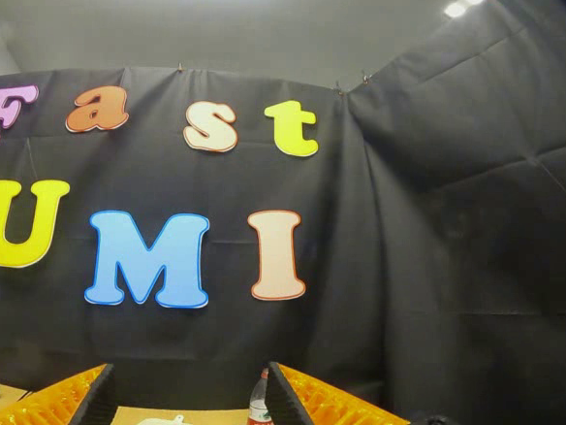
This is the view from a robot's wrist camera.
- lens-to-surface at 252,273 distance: 90.4 centimetres
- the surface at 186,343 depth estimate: 77.7 centimetres
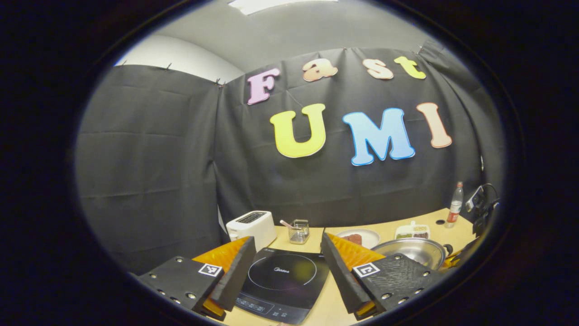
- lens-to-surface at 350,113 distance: 73.1 centimetres
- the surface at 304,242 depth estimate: 59.3 centimetres
